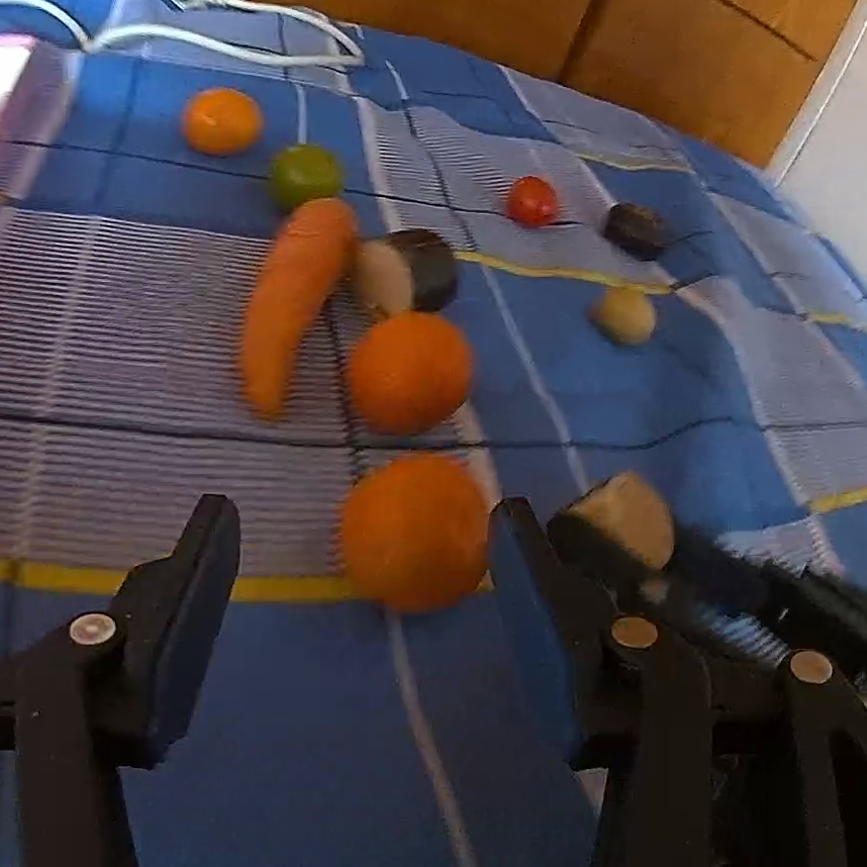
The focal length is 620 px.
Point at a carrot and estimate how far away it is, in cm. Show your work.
Pixel: (294, 300)
Opposite edges: (254, 285), (319, 317)
Apparent size = sqrt((319 - 254)^2 + (317 - 285)^2) = 72 px
Physical size: about 2.4 cm
Distance from the camera = focal length * physical size / apparent size = 620 * 2.4 / 72 = 20.7 cm
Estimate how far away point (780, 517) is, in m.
0.216
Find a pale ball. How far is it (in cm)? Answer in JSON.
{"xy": [622, 315], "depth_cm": 26.7}
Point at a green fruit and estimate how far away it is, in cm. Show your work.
Pixel: (306, 176)
Opposite edges: (268, 187), (338, 163)
Apparent size = sqrt((338 - 268)^2 + (187 - 163)^2) = 74 px
Physical size: about 3.3 cm
Distance from the camera = focal length * physical size / apparent size = 620 * 3.3 / 74 = 27.6 cm
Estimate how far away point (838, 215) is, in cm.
60.4
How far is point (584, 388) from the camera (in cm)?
24.2
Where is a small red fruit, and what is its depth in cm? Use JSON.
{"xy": [534, 201], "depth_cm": 32.1}
